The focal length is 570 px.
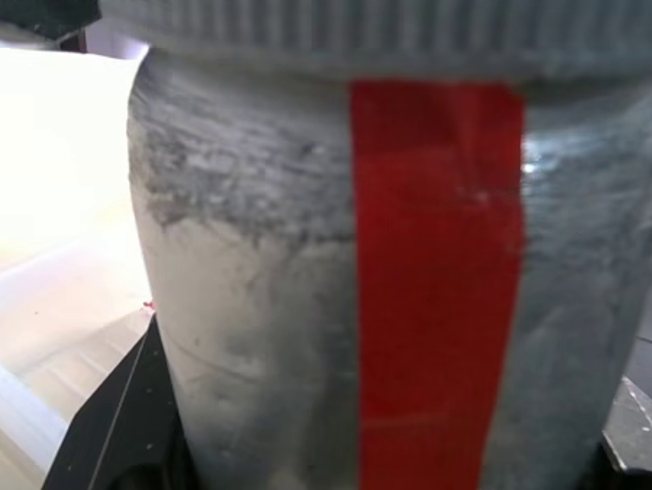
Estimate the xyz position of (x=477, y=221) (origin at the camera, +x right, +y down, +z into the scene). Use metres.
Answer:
(0.014, -0.002, 0.052)

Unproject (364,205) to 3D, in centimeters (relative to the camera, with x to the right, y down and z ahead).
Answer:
(0.3, -0.4, 5.1)

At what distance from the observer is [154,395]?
0.064m

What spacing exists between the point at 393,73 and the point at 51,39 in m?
0.035

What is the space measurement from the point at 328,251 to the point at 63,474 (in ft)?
0.118

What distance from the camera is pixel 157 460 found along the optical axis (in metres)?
0.057

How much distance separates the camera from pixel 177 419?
6.2 centimetres

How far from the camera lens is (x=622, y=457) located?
0.059 metres

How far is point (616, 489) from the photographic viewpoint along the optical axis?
5.9cm

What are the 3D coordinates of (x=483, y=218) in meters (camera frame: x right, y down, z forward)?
(0.014, -0.002, 0.052)

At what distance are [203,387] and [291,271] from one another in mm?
15

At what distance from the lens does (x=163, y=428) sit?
0.060 meters

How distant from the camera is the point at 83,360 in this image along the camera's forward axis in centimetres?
22.3

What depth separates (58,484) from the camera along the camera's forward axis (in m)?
0.057

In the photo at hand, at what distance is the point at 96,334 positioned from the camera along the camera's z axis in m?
0.236

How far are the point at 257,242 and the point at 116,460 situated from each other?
2.7 centimetres
